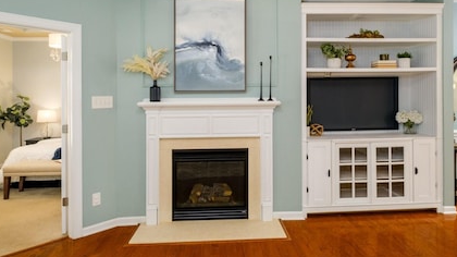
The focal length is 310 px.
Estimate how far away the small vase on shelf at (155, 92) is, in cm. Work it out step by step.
Edge pixels: (155, 79), (155, 102)
True size ≈ 23.8 cm
Size in pixels = 102 - 79 = 23 px
Distance from the camera = focal length × true size / size in pixels = 310 × 23.8 / 23 = 320.8 cm
